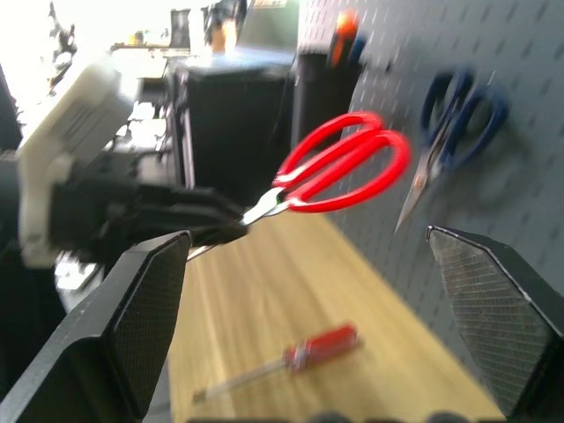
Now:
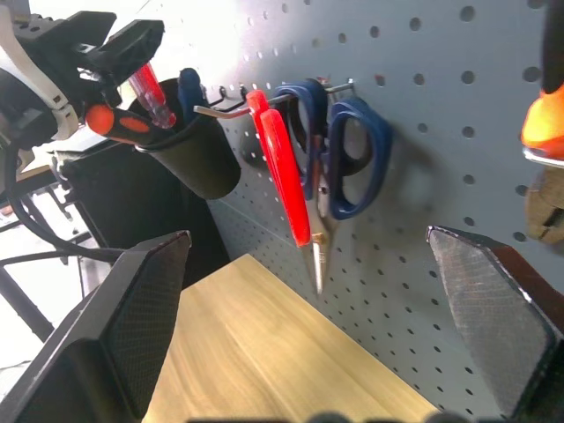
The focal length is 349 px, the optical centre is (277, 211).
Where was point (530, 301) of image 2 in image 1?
on the gripper
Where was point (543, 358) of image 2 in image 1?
on the gripper
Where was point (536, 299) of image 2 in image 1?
on the gripper
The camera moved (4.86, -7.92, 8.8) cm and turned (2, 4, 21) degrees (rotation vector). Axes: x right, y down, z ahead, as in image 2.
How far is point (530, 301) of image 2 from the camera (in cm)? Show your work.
In image 1: it moves with the camera, so can't triangulate
Depth by eye ≈ 6.5 cm
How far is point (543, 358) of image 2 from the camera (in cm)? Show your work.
In image 1: it moves with the camera, so can't triangulate
Depth by eye ≈ 6.1 cm
